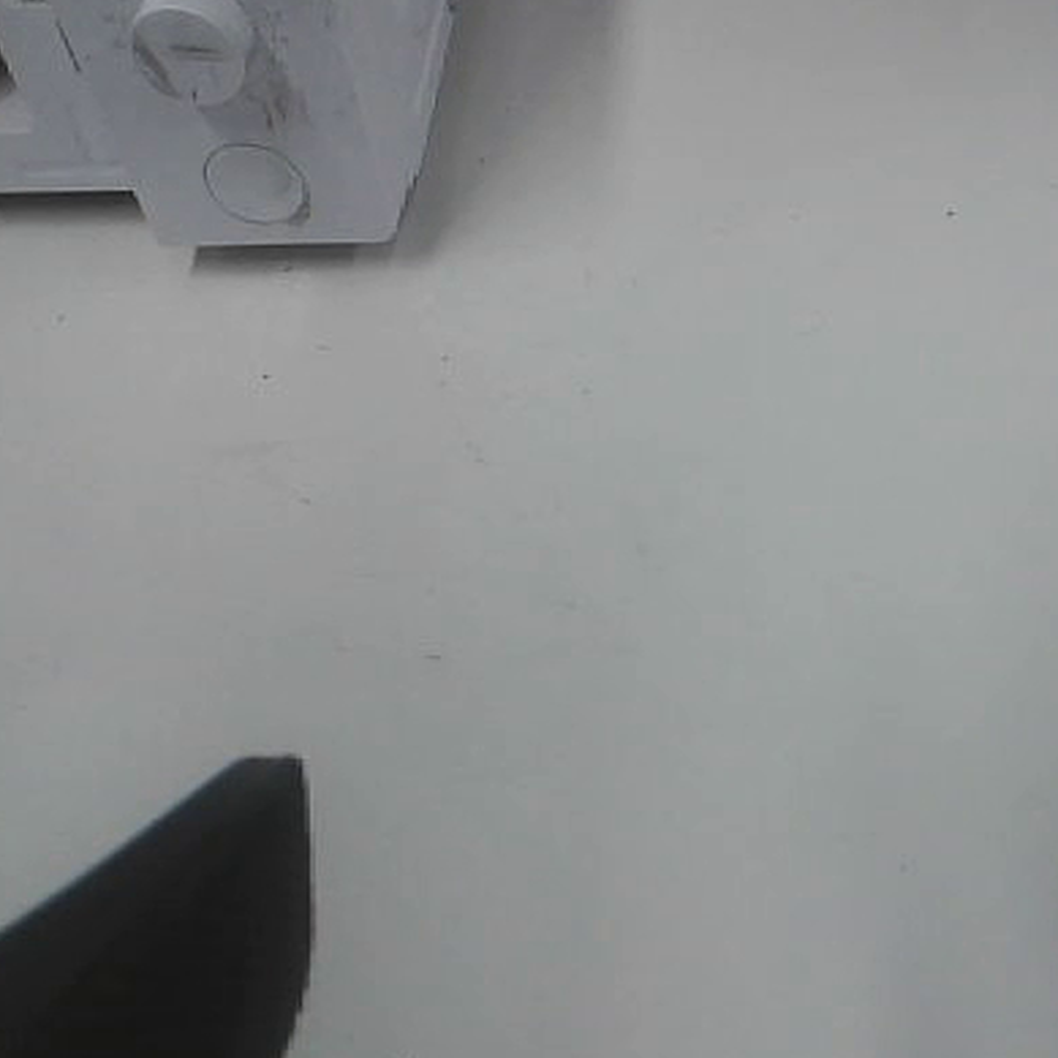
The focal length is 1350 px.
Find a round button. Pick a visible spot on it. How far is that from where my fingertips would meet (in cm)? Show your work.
Where the fingertips would meet: at (703, 849), depth ~ 12.0 cm
Round button: at (257, 183), depth ~ 49.9 cm
Ahead = object depth - fingertip depth = 49.9 - 12.0 = 37.9 cm
Right of the fingertips ~ -16.3 cm
Down from the fingertips ~ -14.6 cm
Total distance = sqrt(ahead**2 + right**2 + down**2) = sqrt(37.9**2 + (-16.3)**2 + (-14.6)**2) = 43.8 cm
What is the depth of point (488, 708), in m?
0.411
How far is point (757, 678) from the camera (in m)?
0.414
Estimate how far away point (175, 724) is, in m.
0.413
